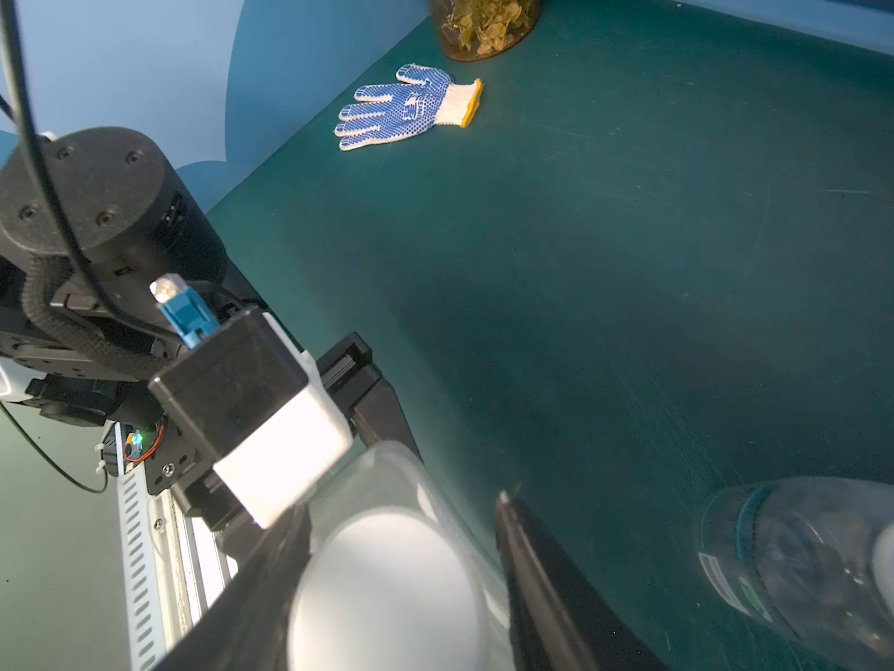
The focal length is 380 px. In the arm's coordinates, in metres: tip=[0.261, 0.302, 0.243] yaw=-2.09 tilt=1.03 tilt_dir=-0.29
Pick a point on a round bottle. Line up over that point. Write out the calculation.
Round bottle: at (819, 557)
Where the gripper would land: (399, 529)
Offset right in the image ≈ 0.127 m
Offset up in the image ≈ -0.006 m
Image right, in the arm's axes = (cos(yaw), sin(yaw)) = (cos(-2.09), sin(-2.09)) = (-0.496, -0.868)
Image up, in the arm's axes = (-sin(yaw), cos(yaw)) = (0.868, -0.496)
Move = offset right × image right + offset up × image up = 0.127 × (-0.496, -0.868) + (-0.006) × (0.868, -0.496) = (-0.068, -0.107) m
Goal = tip + move = (0.261, 0.302) + (-0.068, -0.107) = (0.193, 0.195) m
Length of the move = √((-0.068)² + (-0.107)²) = 0.127 m
Lined up before moving (within 0.02 m)? 0.127 ≥ 0.02, so no
